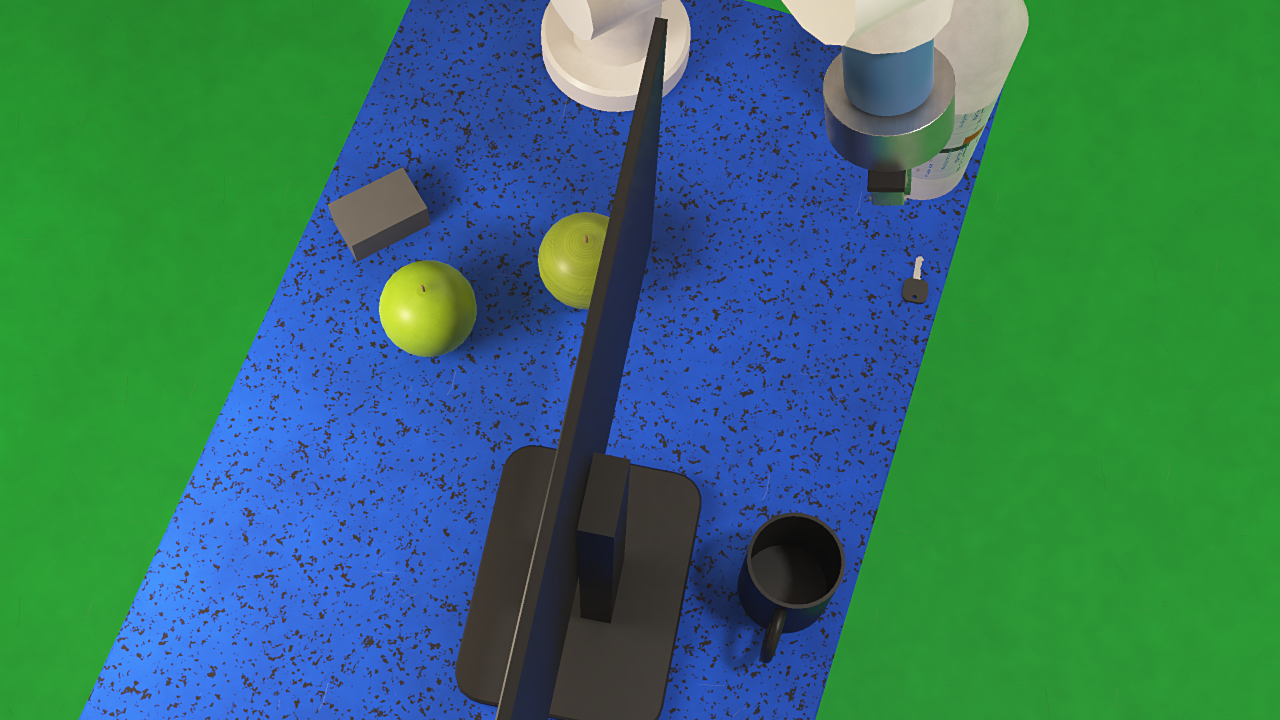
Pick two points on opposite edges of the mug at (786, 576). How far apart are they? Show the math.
Actual span ~ 10.0 cm
Edge pixels: (758, 624), (820, 520)
Span in pixels = sqrt((820 - 758)**2 + (624 - 520)**2) = 121 px
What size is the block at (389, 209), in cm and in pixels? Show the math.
Actual span ~ 7.5 cm
Edge pixels: (341, 233), (418, 195)
Span in pixels = sqrt((418 - 341)**2 + (233 - 195)**2) = 86 px
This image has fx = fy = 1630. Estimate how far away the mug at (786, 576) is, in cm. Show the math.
Distance = focal length * actual span / span in pixels = 1630 * 10.0 / 121 = 134.7 cm
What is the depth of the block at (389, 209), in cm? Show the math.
Distance = focal length * actual span / span in pixels = 1630 * 7.5 / 86 = 142.2 cm
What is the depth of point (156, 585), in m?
1.34
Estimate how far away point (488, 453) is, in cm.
138.8
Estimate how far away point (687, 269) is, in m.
1.45
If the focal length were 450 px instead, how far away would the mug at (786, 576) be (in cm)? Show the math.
Distance = focal length * actual span / span in pixels = 450 * 10.0 / 121 = 37.2 cm
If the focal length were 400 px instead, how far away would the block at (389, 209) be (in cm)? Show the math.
Distance = focal length * actual span / span in pixels = 400 * 7.5 / 86 = 34.9 cm
